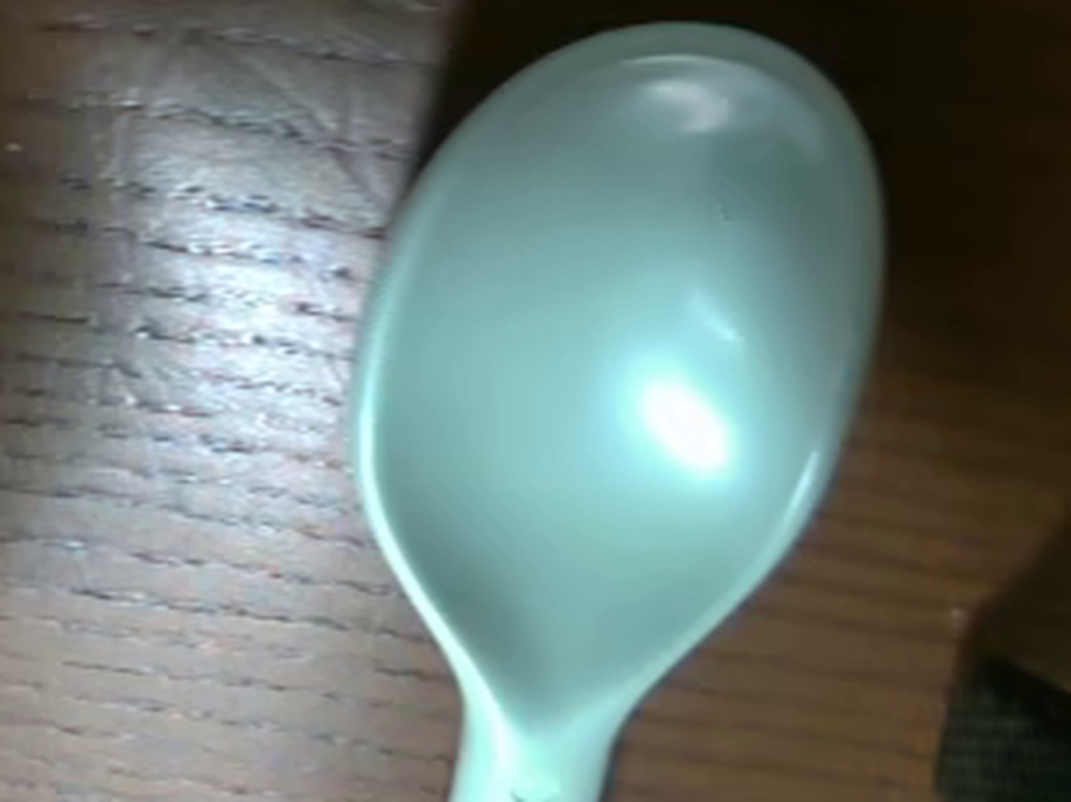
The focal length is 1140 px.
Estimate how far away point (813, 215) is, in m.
0.067
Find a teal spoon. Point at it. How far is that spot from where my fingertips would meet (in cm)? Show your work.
Where the fingertips would meet: at (379, 738), depth ≈ 9.5 cm
Teal spoon: at (628, 285), depth ≈ 7.0 cm
Ahead = object depth - fingertip depth = 7.0 - 9.5 = -2.5 cm
Right of the fingertips ≈ 1.5 cm
Down from the fingertips ≈ -3.7 cm
Distance = sqrt(ahead^2 + right^2 + down^2) = sqrt((-2.5)^2 + 1.5^2 + (-3.7)^2) = 4.7 cm
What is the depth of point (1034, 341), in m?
0.079
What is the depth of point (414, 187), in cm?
7.3
